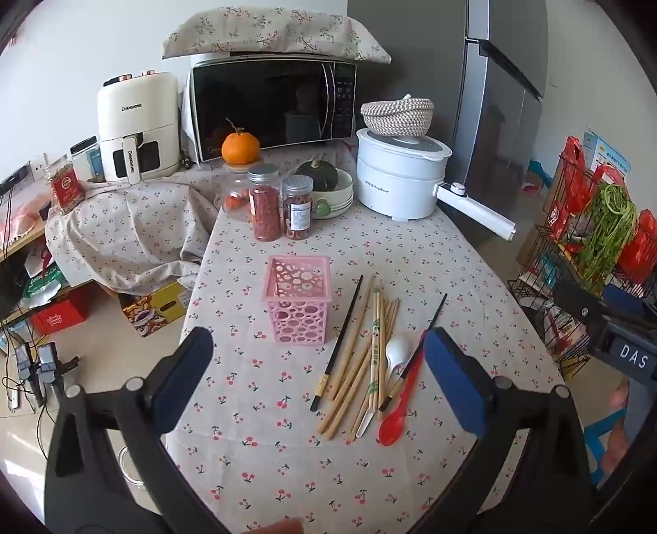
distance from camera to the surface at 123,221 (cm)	46.4
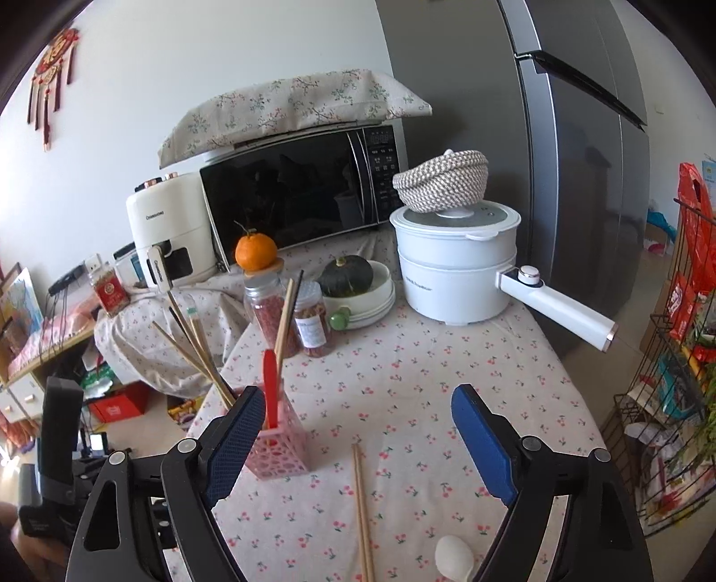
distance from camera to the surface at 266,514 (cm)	25.2
